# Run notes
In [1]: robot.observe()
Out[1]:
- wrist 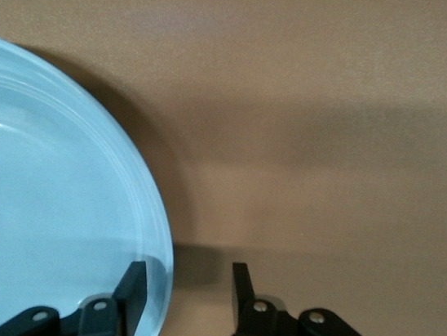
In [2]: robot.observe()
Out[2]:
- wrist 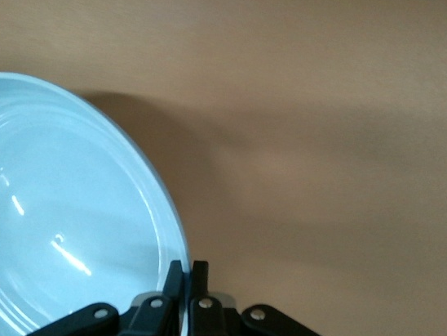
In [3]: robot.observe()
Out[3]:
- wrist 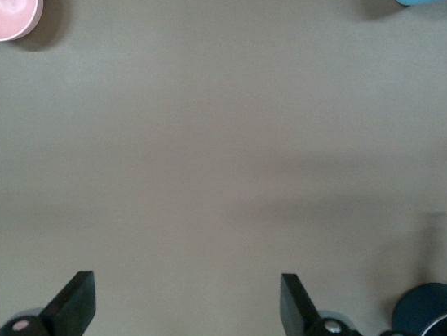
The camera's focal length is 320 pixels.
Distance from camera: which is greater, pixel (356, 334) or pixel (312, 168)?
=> That's pixel (312, 168).
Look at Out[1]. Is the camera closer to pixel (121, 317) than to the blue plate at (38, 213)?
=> yes
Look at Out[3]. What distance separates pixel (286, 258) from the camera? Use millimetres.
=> It's roughly 600 mm from the lens.
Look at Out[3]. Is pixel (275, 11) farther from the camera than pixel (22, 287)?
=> no
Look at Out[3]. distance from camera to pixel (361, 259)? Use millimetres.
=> Looks like 608 mm.
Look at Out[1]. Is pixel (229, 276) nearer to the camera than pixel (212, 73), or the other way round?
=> Pixel (212, 73) is nearer.
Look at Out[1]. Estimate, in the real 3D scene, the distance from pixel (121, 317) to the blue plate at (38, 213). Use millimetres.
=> My estimate is 69 mm.
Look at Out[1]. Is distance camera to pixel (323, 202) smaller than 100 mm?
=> no
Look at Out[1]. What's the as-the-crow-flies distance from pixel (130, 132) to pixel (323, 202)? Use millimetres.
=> ~101 mm
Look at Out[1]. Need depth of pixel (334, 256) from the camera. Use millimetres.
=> That's 167 mm.
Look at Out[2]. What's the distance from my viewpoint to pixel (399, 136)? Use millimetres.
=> Depth: 222 mm.
